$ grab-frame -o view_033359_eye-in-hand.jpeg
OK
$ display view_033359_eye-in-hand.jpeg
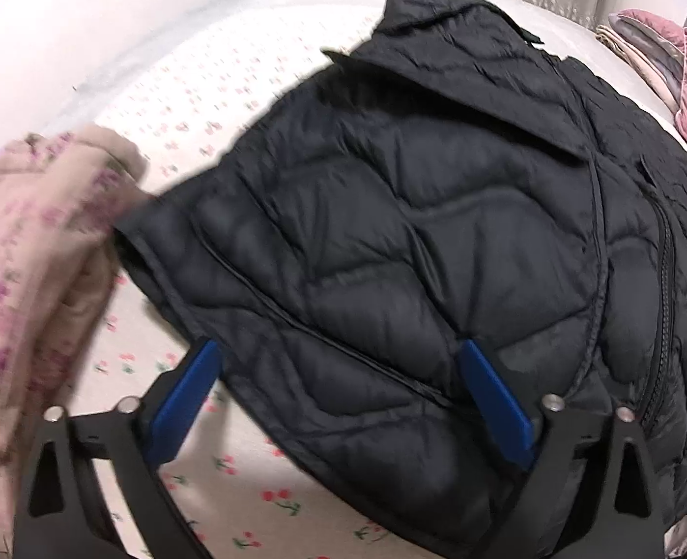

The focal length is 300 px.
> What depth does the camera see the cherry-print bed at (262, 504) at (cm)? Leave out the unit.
10.3
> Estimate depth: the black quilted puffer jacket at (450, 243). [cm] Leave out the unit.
11.9
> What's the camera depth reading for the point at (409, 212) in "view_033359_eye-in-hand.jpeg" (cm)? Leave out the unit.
13.0
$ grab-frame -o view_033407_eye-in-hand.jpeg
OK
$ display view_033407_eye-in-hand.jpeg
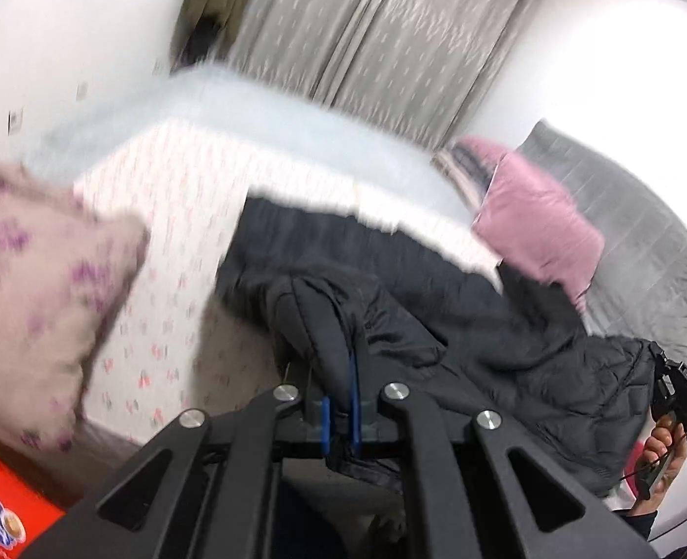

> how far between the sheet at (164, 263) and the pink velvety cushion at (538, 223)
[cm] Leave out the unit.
108.5
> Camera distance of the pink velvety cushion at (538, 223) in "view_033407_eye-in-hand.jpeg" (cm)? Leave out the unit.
89.2
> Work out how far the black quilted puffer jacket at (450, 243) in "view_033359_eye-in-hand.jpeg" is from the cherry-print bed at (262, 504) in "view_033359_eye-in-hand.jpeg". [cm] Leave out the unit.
14.0
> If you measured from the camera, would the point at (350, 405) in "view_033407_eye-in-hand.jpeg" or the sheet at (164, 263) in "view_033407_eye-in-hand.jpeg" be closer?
point at (350, 405) in "view_033407_eye-in-hand.jpeg"
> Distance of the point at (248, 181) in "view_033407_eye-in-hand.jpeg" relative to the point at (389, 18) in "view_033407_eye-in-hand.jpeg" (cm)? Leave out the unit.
224.4
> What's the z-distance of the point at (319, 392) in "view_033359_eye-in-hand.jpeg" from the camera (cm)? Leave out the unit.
11.4
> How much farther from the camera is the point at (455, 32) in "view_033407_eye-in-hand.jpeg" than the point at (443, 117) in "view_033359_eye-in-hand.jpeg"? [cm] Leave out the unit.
163.6
